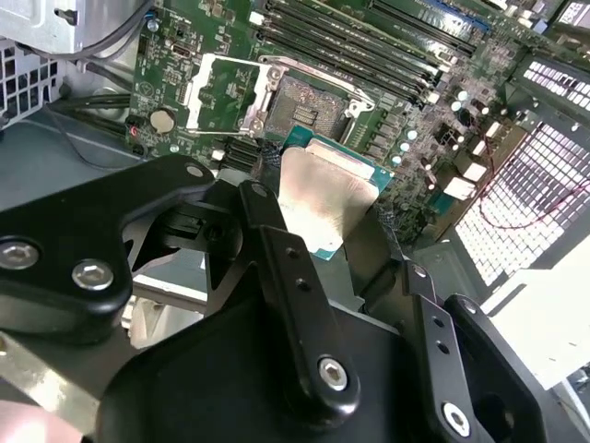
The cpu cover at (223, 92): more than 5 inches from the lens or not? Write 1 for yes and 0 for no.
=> 1
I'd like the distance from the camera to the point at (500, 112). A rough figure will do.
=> Approx. 12 inches.
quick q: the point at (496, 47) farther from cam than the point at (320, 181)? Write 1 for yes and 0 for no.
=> 1
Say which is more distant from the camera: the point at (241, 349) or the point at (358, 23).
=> The point at (358, 23).
